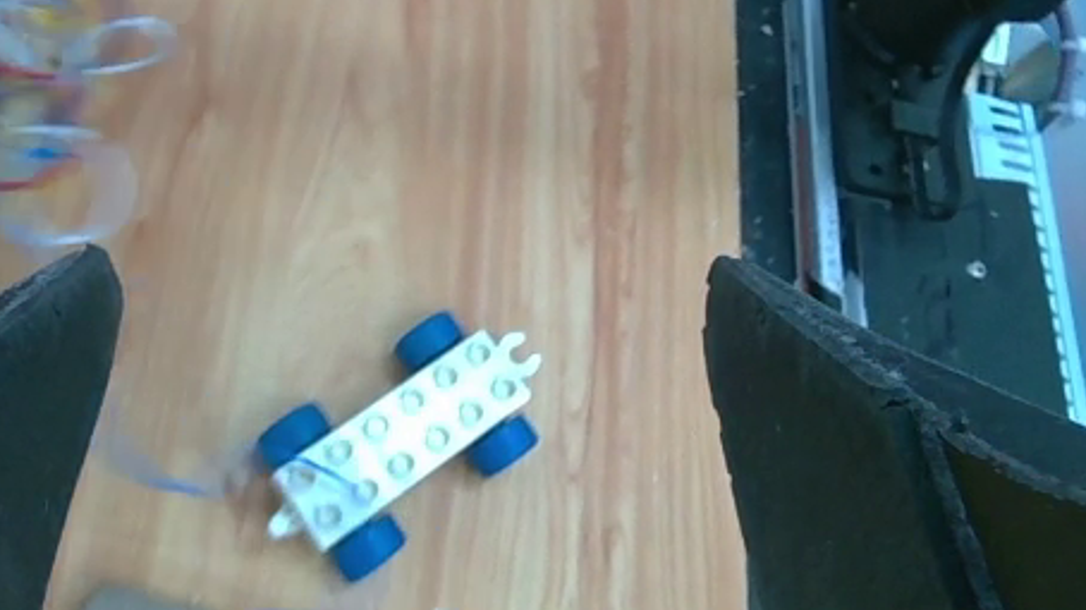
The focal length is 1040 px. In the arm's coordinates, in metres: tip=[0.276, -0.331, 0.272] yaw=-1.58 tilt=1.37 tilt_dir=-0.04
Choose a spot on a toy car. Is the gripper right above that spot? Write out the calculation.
Toy car: at (343, 470)
Where the gripper would land: (303, 517)
Error right in the picture ≈ 0.013 m
Error up in the picture ≈ 0.016 m
Picture right, in the arm's axes = (cos(yaw), sin(yaw)) = (cos(-1.58), sin(-1.58)) = (-0.009, -1.000)
Picture up, in the arm's axes = (-sin(yaw), cos(yaw)) = (1.000, -0.009)
Move = error right · picture right + error up · picture up = 0.013 · (-0.009, -1.000) + 0.016 · (1.000, -0.009) = (0.016, -0.013) m
Goal = tip + move = (0.276, -0.331) + (0.016, -0.013) = (0.292, -0.344) m
Distance to move = √(0.016² + (-0.013)²) = 0.021 m
Lined up (within 0.02 m)? 0.021 ≥ 0.02, so no
